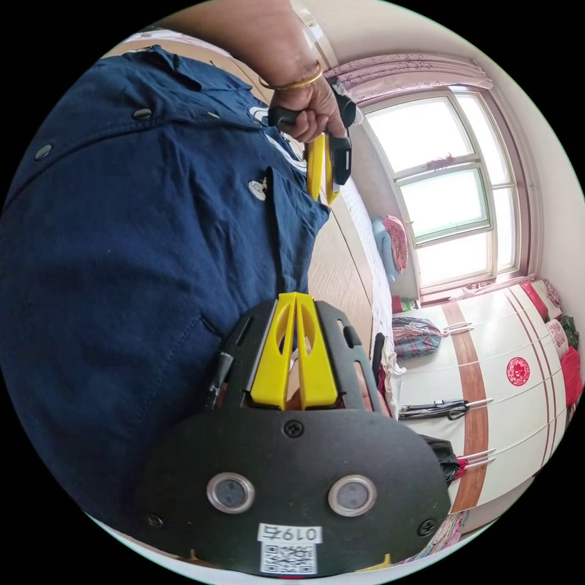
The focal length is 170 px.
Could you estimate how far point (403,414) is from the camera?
around 1.42 metres
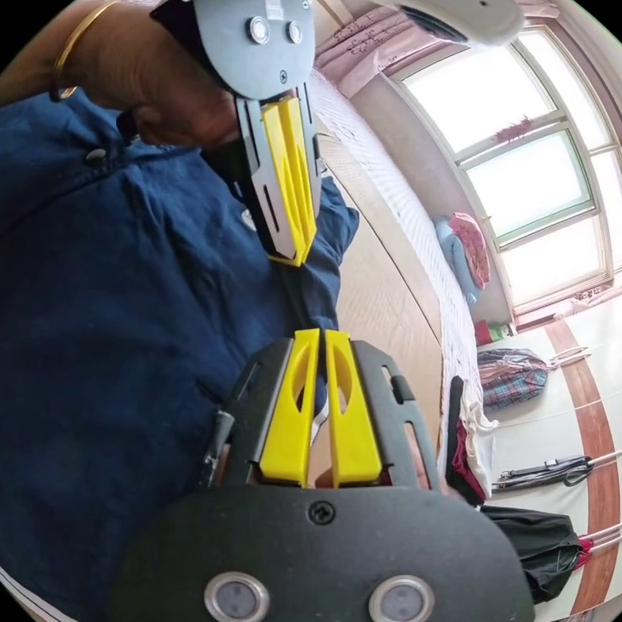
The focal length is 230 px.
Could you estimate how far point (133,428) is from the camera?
around 0.12 metres
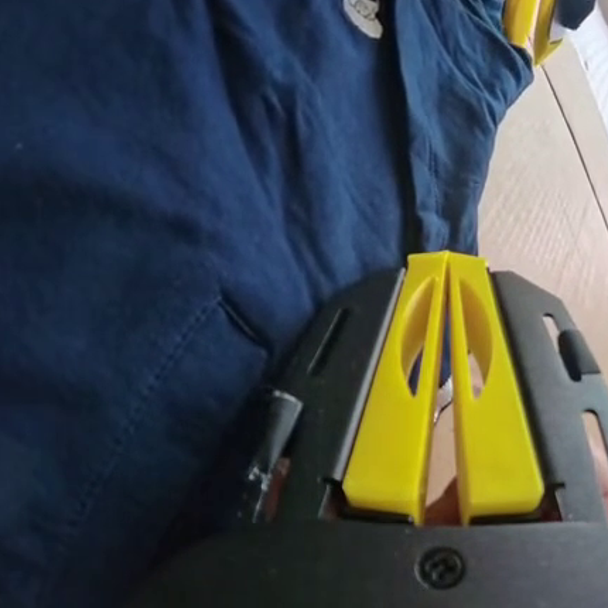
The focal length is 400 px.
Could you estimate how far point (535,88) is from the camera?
around 0.42 metres
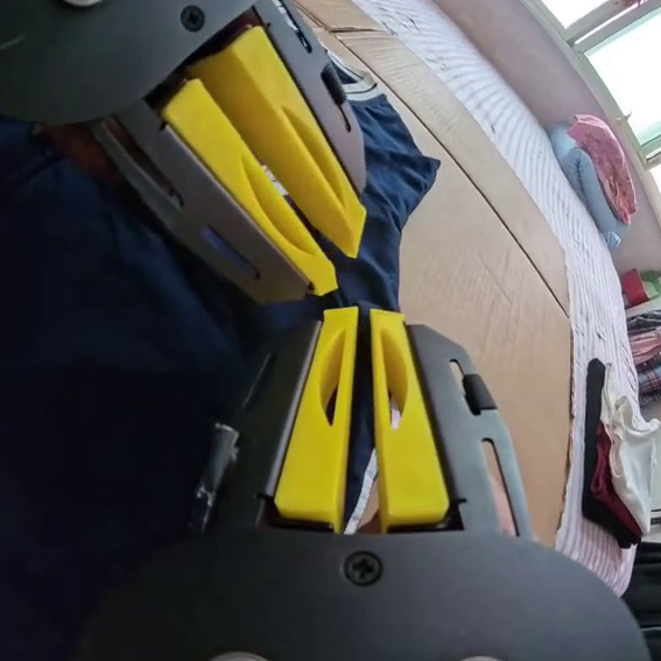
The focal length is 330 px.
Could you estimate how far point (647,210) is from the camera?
around 1.81 metres
